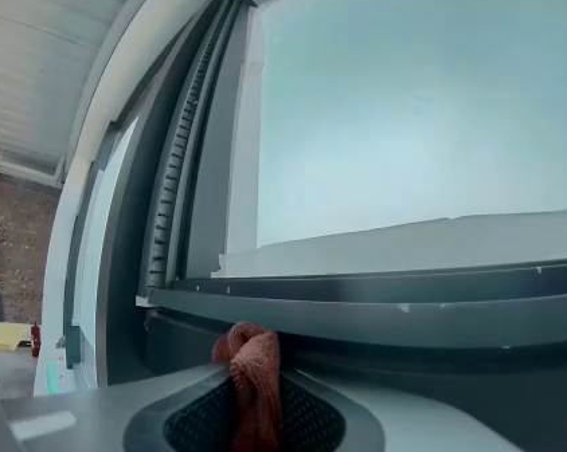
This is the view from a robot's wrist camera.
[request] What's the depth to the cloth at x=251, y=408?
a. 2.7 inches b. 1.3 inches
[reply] a. 2.7 inches
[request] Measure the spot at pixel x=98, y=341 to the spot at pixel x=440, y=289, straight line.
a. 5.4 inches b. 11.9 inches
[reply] b. 11.9 inches
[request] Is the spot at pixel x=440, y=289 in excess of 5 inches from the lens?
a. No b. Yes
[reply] a. No
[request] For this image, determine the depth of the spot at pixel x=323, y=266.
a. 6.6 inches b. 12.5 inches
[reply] a. 6.6 inches
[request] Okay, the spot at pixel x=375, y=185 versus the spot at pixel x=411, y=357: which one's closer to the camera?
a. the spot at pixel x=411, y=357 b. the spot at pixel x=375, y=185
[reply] a. the spot at pixel x=411, y=357
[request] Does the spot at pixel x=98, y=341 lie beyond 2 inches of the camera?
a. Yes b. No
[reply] a. Yes
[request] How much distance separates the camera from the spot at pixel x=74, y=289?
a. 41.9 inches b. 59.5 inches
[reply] a. 41.9 inches
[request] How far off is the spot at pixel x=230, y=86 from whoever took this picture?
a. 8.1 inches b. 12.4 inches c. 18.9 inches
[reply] b. 12.4 inches
